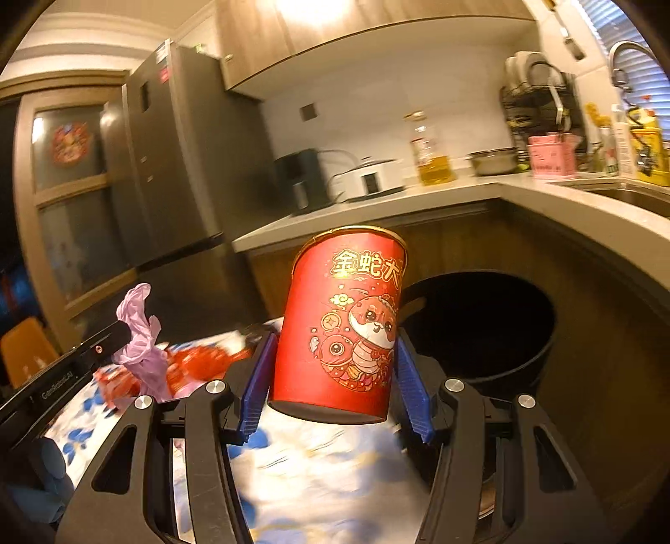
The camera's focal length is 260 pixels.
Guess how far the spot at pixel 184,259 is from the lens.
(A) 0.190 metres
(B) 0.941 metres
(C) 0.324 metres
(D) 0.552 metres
B
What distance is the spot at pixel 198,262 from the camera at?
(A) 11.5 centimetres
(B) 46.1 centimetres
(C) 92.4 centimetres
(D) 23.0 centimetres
C
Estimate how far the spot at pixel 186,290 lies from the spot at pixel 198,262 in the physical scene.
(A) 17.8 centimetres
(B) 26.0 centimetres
A
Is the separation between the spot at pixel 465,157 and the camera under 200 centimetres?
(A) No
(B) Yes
B
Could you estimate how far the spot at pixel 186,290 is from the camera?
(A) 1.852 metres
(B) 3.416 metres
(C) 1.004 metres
C
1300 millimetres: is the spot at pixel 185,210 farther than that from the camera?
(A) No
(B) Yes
A
